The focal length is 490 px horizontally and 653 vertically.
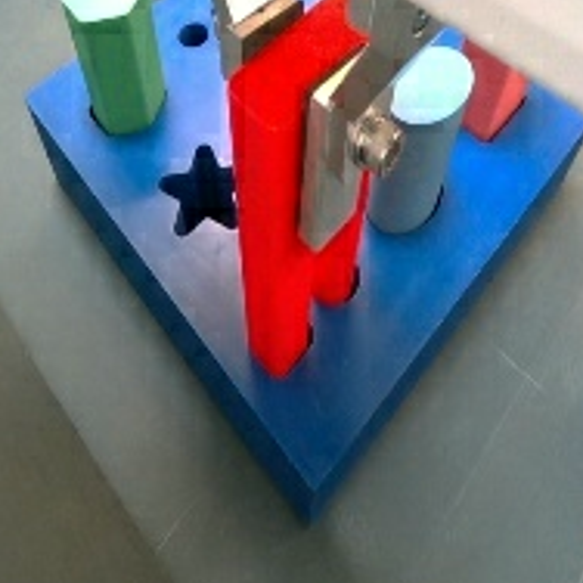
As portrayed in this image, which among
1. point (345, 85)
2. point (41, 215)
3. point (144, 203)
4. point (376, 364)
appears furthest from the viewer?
point (41, 215)

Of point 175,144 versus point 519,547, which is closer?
point 519,547

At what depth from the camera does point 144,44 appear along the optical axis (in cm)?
23.3

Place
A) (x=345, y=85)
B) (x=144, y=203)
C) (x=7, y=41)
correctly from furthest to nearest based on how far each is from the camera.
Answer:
(x=7, y=41)
(x=144, y=203)
(x=345, y=85)

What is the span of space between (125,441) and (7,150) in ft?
0.613

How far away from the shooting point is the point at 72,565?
18.0 cm

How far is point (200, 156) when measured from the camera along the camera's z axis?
253 mm

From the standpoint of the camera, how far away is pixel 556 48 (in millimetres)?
64

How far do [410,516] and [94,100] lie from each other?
22.0 cm

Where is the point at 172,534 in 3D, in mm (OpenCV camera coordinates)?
(-54, 83, 217)

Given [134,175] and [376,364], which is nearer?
[376,364]

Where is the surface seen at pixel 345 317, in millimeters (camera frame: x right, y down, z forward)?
(23, 8, 210)

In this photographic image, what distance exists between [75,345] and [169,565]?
10.2cm

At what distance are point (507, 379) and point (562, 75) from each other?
21.1 centimetres

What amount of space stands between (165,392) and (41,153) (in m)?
0.164

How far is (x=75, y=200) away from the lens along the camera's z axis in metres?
0.283

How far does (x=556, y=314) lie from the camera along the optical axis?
0.272 meters

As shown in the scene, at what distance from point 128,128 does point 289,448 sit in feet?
0.509

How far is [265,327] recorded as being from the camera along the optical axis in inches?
6.93

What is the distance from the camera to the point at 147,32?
0.234 meters

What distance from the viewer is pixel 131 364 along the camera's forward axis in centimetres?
25.2

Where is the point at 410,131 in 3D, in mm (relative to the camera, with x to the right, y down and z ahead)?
(46, -46, 191)
